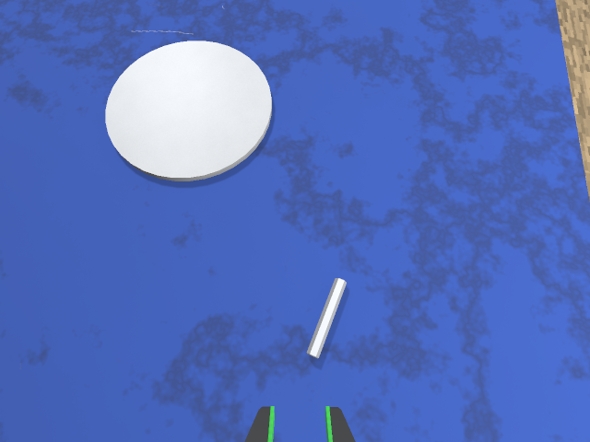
Question: What's the camera depth reading for the coaster seen at (x=189, y=110)?
1. 86.6 centimetres
2. 10.9 centimetres
3. 43.4 centimetres
4. 21.7 centimetres
Answer: 4. 21.7 centimetres

Question: what is distance of the point at (x=405, y=43) to the camera
1. 24.0 centimetres
2. 15.2 centimetres
Answer: 1. 24.0 centimetres

Question: Need depth of the point at (x=69, y=246) from the camera.
1. 19.3 centimetres
2. 12.0 centimetres
Answer: 1. 19.3 centimetres

Question: which one is more distant the point at (x=73, y=32) or the point at (x=529, y=181)
1. the point at (x=529, y=181)
2. the point at (x=73, y=32)
Answer: 2. the point at (x=73, y=32)

